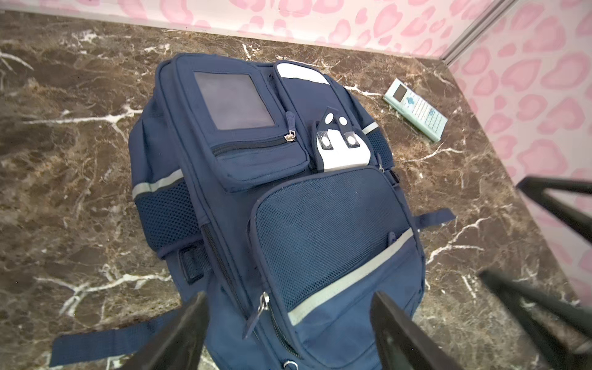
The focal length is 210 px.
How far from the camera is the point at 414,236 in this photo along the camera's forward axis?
289 millimetres

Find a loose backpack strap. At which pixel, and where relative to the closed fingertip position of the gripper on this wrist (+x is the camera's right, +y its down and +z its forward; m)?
[105, 342], offset (-0.197, 0.109, 0.127)

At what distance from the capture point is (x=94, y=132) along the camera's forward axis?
293 millimetres

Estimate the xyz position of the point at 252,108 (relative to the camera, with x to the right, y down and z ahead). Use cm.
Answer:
(-4.4, -8.5, 24.9)

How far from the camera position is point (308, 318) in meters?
0.169

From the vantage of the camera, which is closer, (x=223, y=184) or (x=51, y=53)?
(x=223, y=184)

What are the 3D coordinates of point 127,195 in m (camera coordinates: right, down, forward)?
(-0.216, 0.015, 0.277)

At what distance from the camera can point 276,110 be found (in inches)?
10.53

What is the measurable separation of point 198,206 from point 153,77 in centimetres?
28.1

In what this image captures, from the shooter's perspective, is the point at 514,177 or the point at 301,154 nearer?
the point at 301,154

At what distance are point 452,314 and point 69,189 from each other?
59.7 cm

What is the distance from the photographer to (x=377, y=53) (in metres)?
0.555

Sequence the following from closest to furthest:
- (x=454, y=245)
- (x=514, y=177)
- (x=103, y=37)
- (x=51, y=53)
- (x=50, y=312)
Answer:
(x=50, y=312) → (x=51, y=53) → (x=103, y=37) → (x=454, y=245) → (x=514, y=177)

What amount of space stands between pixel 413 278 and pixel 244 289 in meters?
0.202

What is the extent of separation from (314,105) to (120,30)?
14.45 inches

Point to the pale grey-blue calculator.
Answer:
[415, 109]

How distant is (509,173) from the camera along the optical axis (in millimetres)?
579

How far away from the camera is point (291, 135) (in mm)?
257

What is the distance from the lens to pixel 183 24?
0.415 metres
